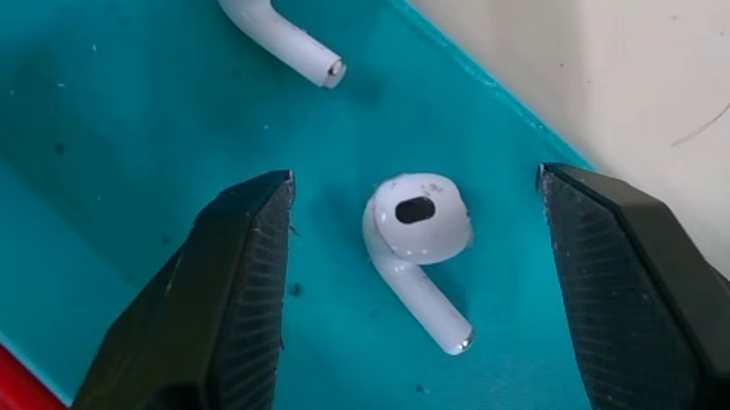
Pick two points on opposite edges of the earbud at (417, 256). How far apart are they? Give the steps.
Physical size ≈ 2.6 cm
Edge pixels: (417, 173), (417, 318)
Size in pixels = 318 − 173 = 145 px
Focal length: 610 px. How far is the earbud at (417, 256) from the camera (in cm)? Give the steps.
Distance = focal length × physical size / size in pixels = 610 × 2.6 / 145 = 10.9 cm
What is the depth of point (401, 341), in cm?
11.7
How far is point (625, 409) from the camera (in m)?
0.072
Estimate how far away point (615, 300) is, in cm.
7.4
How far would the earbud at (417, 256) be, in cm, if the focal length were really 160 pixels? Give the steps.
Distance = focal length × physical size / size in pixels = 160 × 2.6 / 145 = 2.9 cm
